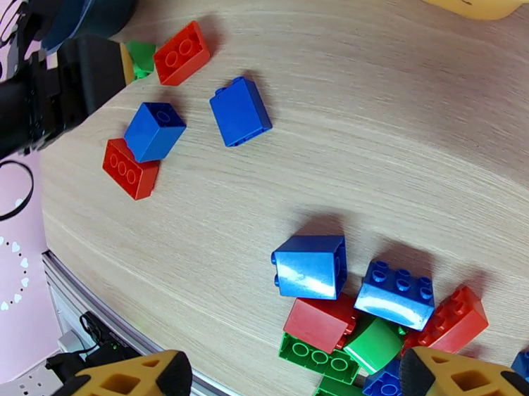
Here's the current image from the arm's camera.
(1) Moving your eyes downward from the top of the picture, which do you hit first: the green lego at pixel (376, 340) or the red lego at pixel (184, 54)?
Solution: the red lego
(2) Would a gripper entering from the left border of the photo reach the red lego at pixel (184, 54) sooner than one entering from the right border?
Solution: yes
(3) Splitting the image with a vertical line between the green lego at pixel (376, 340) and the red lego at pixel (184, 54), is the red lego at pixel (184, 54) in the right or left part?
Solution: left
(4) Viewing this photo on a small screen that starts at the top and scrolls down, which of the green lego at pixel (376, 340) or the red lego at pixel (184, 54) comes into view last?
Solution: the green lego
